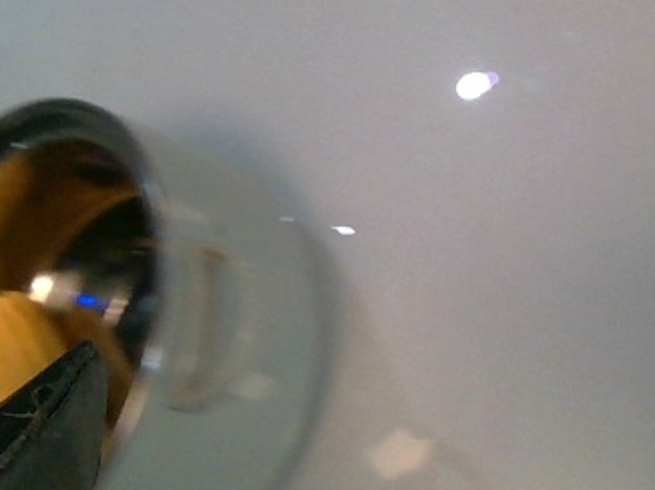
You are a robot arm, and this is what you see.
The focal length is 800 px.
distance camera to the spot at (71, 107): 16 in
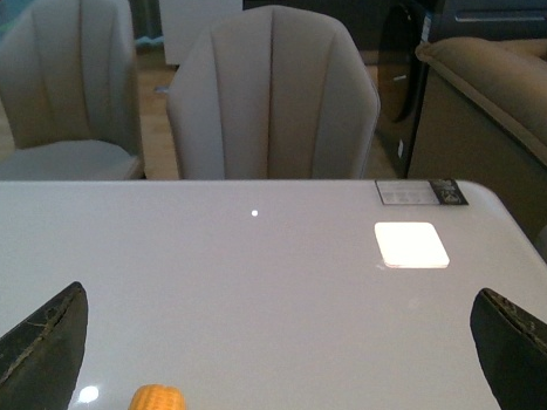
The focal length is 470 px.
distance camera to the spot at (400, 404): 19 in
